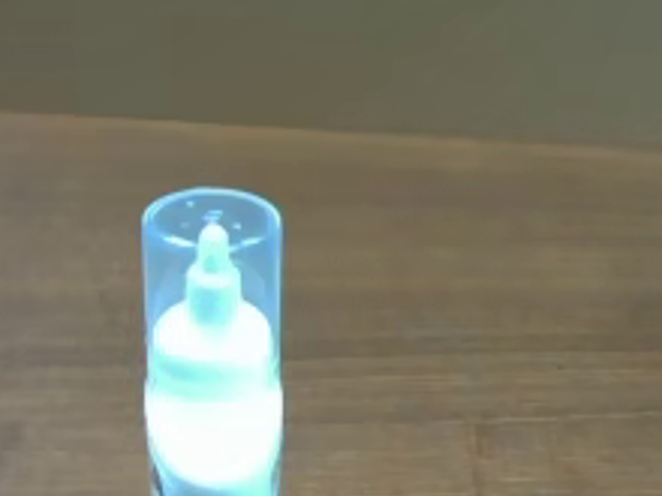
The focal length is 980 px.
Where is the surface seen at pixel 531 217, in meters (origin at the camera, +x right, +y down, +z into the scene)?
(0.110, -0.017, 0.531)

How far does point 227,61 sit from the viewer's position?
60.6cm

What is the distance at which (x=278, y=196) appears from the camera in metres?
0.540

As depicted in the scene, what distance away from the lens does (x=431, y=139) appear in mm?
618

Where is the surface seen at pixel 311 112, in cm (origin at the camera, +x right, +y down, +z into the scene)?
(-0.9, -8.3, 61.9)

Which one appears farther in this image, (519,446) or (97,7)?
(97,7)

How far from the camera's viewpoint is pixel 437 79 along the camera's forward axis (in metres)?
0.607

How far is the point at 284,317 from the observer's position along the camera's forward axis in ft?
1.451

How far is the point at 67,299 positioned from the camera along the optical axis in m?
0.451

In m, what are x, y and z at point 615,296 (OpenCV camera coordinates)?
(0.139, 0.023, 0.464)

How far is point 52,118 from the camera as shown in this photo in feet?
2.014

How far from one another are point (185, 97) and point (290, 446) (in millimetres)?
304

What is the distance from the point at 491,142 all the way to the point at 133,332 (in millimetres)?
279

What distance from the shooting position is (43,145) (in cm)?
58.2

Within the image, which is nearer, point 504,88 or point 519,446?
point 519,446

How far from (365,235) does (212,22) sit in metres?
0.172

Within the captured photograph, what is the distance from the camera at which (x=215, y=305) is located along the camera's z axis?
8.49 inches

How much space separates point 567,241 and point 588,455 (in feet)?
0.557

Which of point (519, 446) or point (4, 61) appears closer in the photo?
point (519, 446)

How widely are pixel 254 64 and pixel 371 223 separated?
144 mm

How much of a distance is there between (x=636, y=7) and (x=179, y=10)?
0.269 m
